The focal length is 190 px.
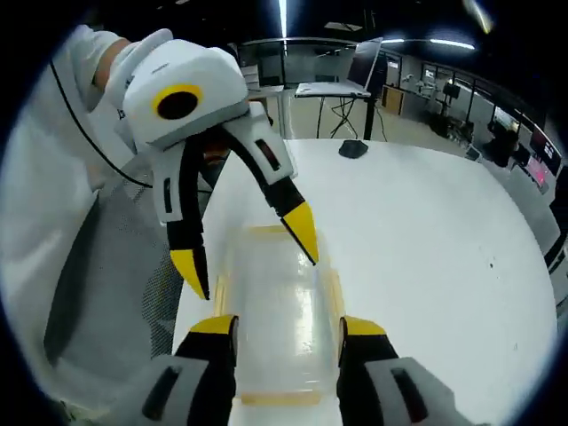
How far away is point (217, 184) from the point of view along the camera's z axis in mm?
408

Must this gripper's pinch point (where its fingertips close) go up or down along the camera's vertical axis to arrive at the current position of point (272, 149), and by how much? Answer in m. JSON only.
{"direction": "up", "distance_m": 0.109}

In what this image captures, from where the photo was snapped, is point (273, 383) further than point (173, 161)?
Yes

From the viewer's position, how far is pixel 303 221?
135 mm

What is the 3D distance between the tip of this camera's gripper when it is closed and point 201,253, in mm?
87

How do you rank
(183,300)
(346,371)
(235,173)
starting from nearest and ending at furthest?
(346,371)
(183,300)
(235,173)

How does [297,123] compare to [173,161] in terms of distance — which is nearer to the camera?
[173,161]

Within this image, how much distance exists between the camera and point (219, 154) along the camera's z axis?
6.49 inches

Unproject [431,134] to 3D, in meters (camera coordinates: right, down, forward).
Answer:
(2.942, -1.829, 2.531)

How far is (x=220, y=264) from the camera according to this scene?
0.269m

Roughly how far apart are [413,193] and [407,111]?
4444 millimetres

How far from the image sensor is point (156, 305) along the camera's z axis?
0.217 m

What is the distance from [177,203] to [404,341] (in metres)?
0.290

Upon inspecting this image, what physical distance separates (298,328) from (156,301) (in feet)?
0.703

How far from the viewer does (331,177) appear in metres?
0.396

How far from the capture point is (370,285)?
0.751 ft

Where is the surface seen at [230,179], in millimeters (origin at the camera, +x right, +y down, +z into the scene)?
(-127, -107, 414)

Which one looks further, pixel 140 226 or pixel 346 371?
pixel 140 226

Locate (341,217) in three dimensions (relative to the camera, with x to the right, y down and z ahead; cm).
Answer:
(9.8, -1.4, 31.4)

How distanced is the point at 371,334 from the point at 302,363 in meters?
0.141

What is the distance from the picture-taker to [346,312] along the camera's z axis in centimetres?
20.9

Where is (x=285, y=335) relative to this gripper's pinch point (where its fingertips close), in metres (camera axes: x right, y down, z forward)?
(-0.011, 0.076, 0.068)

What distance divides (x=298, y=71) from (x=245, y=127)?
5766 mm

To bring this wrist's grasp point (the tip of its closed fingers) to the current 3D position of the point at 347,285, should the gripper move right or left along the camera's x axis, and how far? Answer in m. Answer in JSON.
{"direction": "right", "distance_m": 0.073}

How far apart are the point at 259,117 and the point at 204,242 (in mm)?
241

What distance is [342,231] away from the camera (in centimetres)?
29.4

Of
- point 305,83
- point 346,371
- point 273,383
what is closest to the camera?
point 346,371
